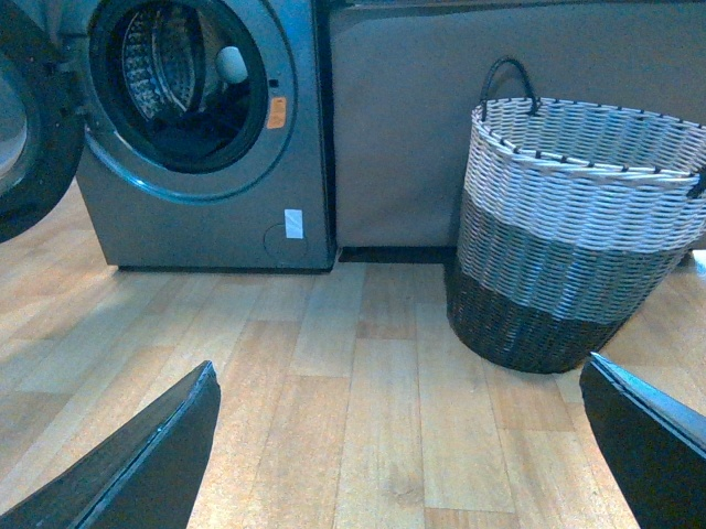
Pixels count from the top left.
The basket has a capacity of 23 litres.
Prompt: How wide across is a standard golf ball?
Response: About 43 millimetres

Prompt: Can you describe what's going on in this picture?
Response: A dark grey front-loading machine with its round door open stands on the left, and a tall woven basket with dark handles is on the right. They are on a light wood floor in front of a dark grey panel. The two dark shapes at the bottom corners look like the gripper's fingers.

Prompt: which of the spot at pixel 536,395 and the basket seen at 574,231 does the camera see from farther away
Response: The spot at pixel 536,395

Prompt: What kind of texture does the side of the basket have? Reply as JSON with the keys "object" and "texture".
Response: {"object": "basket", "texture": "woven"}

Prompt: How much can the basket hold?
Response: The basket can hold 23 litres.

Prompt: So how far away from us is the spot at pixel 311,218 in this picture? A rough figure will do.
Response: Around 106 cm

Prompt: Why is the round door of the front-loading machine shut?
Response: It isn't shut; the round door is swung open to the left.

